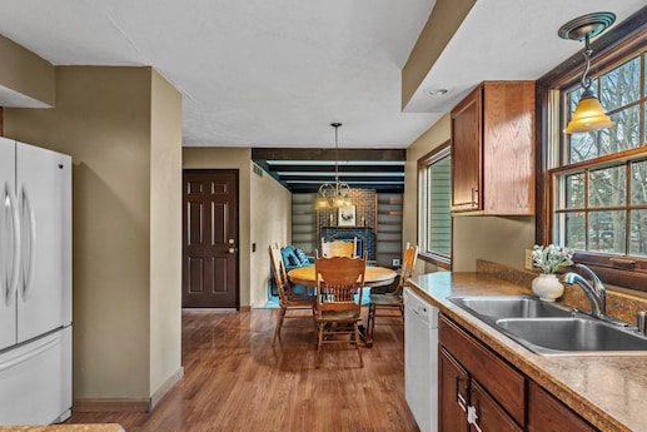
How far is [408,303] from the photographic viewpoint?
2372mm

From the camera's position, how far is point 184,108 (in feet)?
12.3

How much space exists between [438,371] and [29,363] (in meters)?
2.31

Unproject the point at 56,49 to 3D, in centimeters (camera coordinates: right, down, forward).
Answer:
(-172, -107, 253)

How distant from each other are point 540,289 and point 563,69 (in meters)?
1.17

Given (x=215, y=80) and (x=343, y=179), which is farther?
(x=343, y=179)

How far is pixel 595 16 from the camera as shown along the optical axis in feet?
4.93

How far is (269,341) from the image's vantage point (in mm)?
4124

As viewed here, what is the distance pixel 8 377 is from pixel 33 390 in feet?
0.77

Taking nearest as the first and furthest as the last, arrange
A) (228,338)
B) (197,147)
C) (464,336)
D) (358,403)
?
1. (464,336)
2. (358,403)
3. (228,338)
4. (197,147)

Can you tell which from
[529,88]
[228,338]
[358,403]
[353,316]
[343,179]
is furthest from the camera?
[343,179]

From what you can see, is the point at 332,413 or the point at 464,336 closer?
the point at 464,336

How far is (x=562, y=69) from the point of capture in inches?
78.2

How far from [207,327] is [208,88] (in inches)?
116

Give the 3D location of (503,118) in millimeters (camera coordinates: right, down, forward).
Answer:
(1067, -575, 2207)

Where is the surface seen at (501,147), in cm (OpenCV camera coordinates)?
(105, -40, 220)

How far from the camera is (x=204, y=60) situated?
2.66m

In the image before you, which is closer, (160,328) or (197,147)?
(160,328)

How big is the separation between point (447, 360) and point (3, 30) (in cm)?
311

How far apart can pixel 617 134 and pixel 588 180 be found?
268mm

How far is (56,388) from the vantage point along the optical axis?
7.94 feet

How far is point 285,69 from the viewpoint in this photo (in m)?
2.79

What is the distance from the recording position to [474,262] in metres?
3.15
